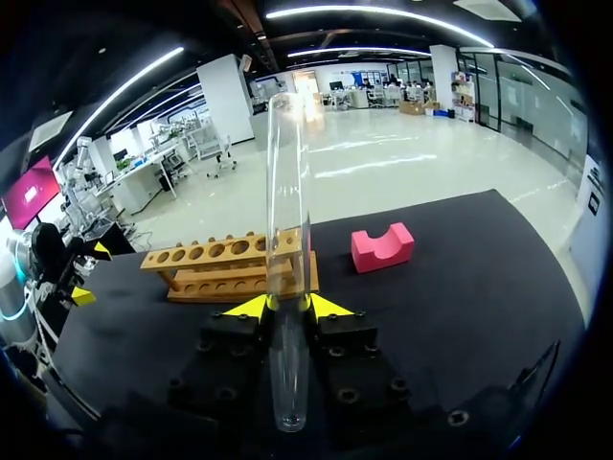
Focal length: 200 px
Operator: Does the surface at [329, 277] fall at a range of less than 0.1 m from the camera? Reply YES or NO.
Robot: NO
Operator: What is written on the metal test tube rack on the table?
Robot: The rack is wooden, with no visible writing.
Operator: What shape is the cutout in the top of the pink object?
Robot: A rounded U shape.
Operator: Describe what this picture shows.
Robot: A gripper with yellow tips holds a clear glass tube over a black table with a rack and a pink object, in a bright open office or lab.
